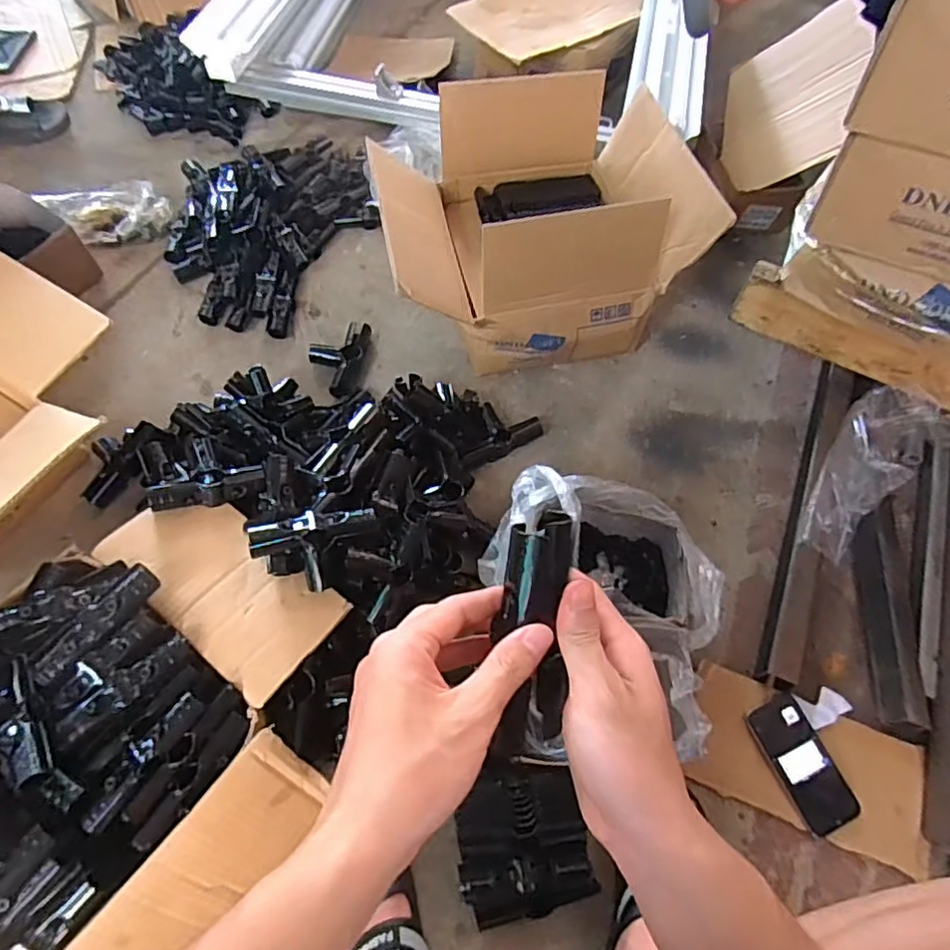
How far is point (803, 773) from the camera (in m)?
0.70
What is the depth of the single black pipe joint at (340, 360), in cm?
94.5
